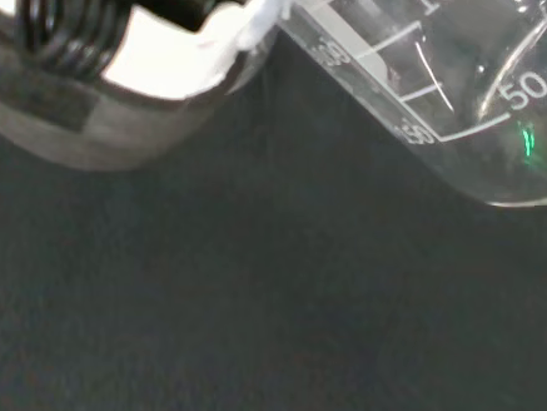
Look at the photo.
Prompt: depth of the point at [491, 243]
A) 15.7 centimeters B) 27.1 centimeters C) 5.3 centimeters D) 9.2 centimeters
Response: B)

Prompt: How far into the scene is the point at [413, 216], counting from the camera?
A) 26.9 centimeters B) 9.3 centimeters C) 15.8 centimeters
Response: A)

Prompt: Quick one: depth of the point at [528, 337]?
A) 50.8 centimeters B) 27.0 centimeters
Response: B)

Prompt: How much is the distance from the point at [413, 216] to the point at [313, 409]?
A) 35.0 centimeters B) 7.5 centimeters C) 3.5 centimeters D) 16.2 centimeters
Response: B)

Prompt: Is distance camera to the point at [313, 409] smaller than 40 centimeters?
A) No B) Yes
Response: B)

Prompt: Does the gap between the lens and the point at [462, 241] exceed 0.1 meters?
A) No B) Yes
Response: B)

